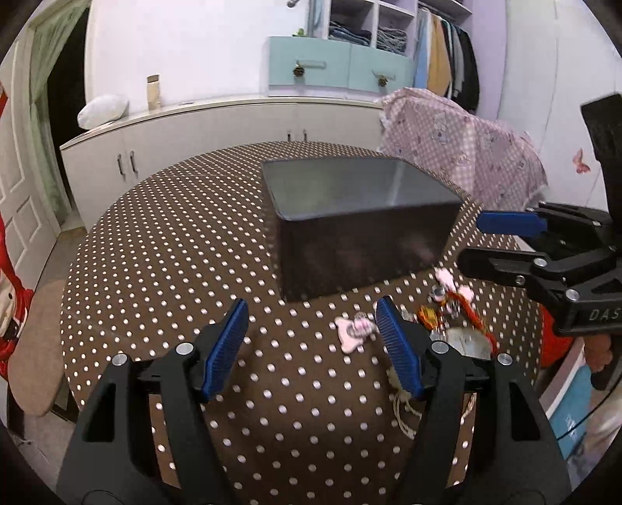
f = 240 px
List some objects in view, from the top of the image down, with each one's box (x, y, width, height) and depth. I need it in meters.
hanging clothes: [427, 15, 24, 81], 0.885 m
hanging clothes: [454, 27, 26, 87], 0.983 m
beige bottle: [147, 75, 14, 37], 0.871 m
pink checkered cloth: [379, 88, 168, 123], 0.726 m
white cabinet: [296, 103, 86, 47], 0.985 m
white cabinet: [123, 104, 173, 77], 0.768 m
dark brown box: [262, 157, 201, 145], 0.127 m
pink hair tie: [335, 313, 43, 41], 0.133 m
beige string: [386, 367, 91, 72], 0.106 m

